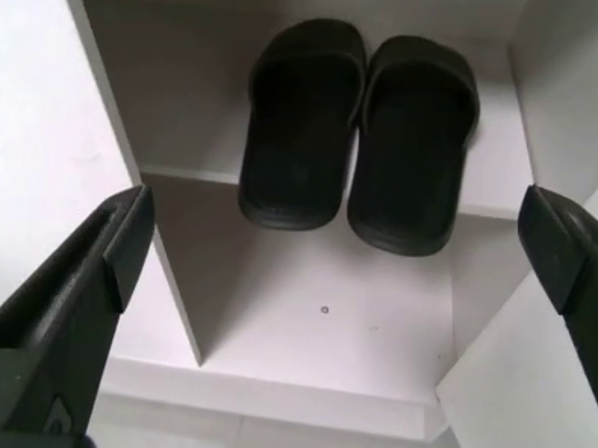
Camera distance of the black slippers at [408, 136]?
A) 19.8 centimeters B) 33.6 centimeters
B
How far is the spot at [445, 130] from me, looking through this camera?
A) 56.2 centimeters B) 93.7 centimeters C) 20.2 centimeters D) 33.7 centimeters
D
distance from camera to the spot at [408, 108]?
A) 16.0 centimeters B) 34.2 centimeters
B
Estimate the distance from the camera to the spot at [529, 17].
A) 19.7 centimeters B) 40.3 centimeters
B
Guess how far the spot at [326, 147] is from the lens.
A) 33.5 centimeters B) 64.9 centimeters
A
